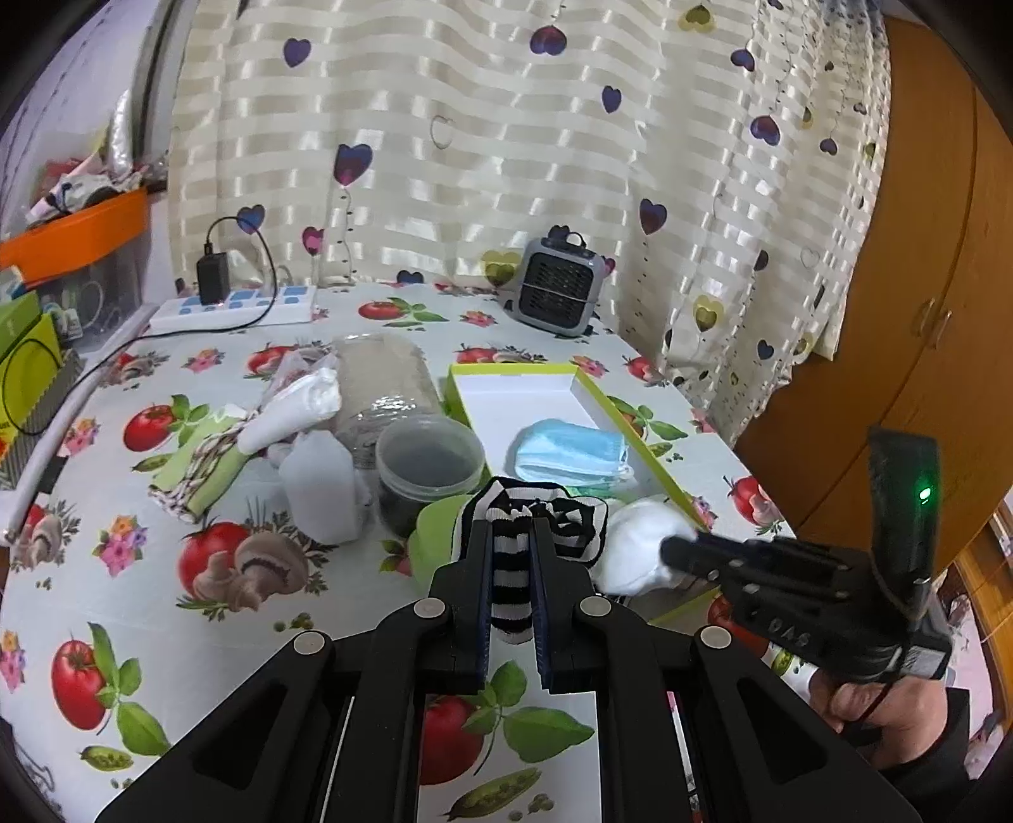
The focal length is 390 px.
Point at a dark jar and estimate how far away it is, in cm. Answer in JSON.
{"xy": [431, 469], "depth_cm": 23.5}
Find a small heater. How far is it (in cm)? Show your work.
Position in the image: (558, 295)
Edges: (518, 265), (600, 294)
Size in pixels = sqrt((600 - 518)^2 + (294 - 265)^2) = 87 px
Real size: about 12.4 cm
Depth = focal length * real size / size in pixels = 390 * 12.4 / 87 = 55.6 cm
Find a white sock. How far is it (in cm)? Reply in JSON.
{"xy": [634, 545], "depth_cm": 20.4}
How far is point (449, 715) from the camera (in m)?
0.17
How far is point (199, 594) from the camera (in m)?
0.18
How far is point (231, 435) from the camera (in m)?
0.24
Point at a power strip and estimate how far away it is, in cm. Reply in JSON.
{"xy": [235, 311], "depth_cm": 40.8}
